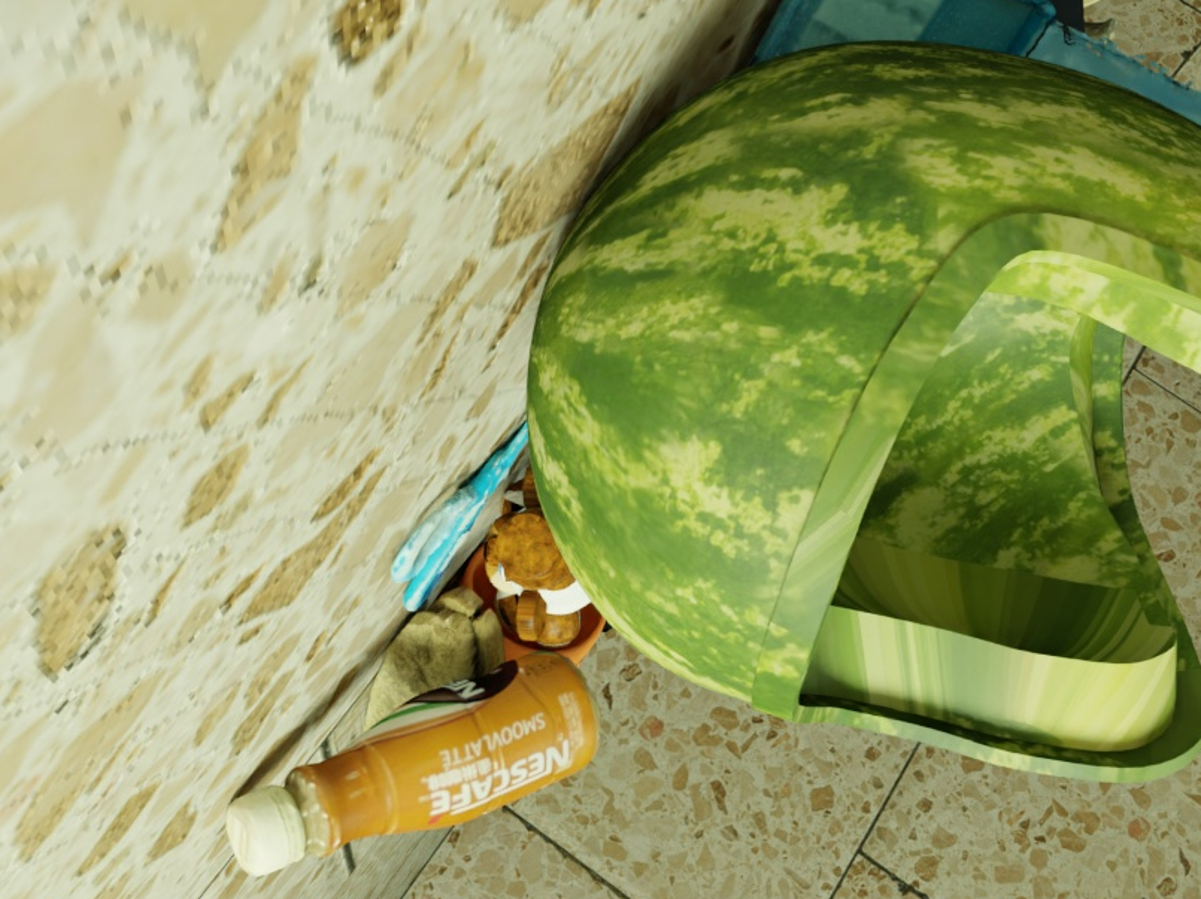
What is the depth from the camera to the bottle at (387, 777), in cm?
59.5
